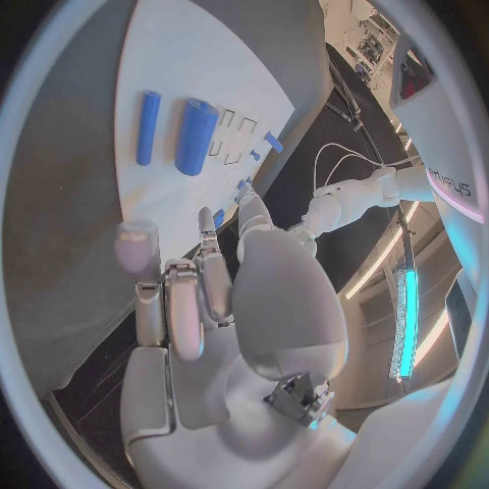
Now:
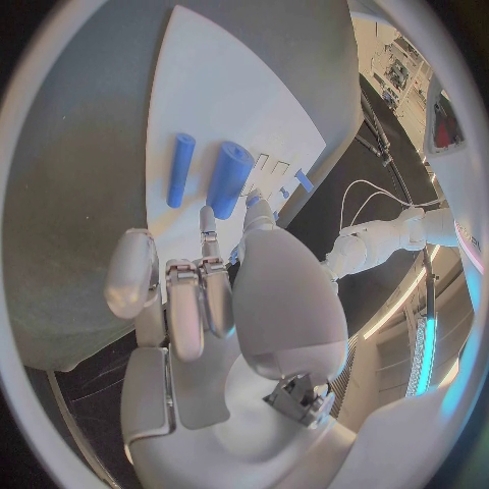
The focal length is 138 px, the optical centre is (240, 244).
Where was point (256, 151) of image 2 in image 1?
[222, 107]
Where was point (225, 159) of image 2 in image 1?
[191, 112]
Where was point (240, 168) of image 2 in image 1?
[205, 118]
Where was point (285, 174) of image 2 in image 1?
[254, 133]
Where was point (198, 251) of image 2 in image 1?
[173, 220]
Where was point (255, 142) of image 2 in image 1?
[220, 99]
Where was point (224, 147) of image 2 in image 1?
[190, 101]
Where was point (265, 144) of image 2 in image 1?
[230, 102]
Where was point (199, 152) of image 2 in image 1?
[165, 109]
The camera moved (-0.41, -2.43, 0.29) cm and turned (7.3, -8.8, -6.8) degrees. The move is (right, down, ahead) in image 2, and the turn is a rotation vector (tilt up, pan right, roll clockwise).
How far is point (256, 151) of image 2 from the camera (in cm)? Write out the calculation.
Same point in image 1: (222, 107)
Lens distortion: too large to triangulate
Depth by eye ≈ 14.5 cm
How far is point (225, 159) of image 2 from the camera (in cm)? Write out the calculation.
Same point in image 1: (191, 112)
Lens distortion: too large to triangulate
Depth by eye ≈ 10.3 cm
